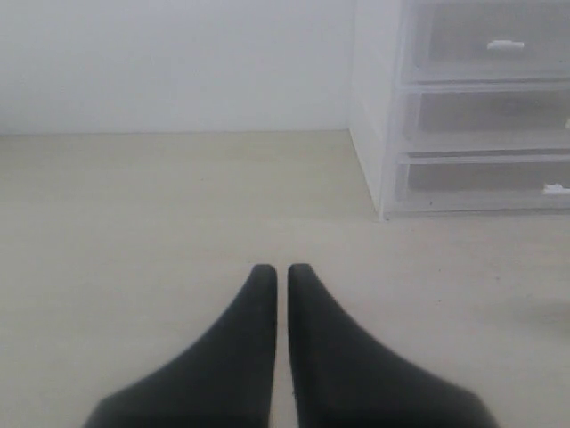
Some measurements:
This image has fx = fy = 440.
the spot at pixel x=87, y=258 rearward offset from the spot at pixel x=299, y=299 ... 0.34 m
the cabinet at x=382, y=108–the spot at pixel x=442, y=251 distance ... 0.16 m
distance camera to the spot at pixel x=548, y=387 ... 0.30 m
depth at the spot at pixel x=112, y=193 ... 0.54 m
depth reading for the cabinet at x=382, y=108 ... 0.45 m
depth to the spot at pixel x=114, y=267 ... 0.42 m
